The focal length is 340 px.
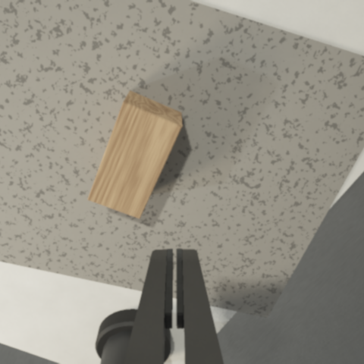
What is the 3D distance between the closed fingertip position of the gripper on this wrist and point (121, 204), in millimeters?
186

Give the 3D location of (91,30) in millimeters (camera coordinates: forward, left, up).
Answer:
(260, 70, 117)

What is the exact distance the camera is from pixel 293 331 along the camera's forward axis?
1.70 meters

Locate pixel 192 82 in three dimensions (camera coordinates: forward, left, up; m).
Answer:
(0.279, -0.008, 0.082)

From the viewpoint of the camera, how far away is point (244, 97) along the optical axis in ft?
0.94

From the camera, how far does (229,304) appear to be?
39.2cm

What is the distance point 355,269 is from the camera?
1.52m

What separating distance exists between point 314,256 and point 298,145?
1.32 metres

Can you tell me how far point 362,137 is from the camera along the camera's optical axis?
0.30m

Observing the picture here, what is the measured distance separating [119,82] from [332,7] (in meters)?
0.17

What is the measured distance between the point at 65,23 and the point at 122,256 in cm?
22.6

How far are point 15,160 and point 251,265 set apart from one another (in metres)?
0.26

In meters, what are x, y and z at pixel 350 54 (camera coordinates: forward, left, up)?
(0.272, -0.134, 0.101)

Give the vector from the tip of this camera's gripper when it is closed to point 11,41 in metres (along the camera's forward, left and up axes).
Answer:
(0.160, 0.132, 0.133)

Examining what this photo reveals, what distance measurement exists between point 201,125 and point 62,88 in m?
0.12

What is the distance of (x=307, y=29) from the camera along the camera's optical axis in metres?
0.26

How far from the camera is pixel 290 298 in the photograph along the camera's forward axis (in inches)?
62.90

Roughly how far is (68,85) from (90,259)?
7.22 inches

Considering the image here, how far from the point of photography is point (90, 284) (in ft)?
1.24

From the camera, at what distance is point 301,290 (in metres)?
1.58
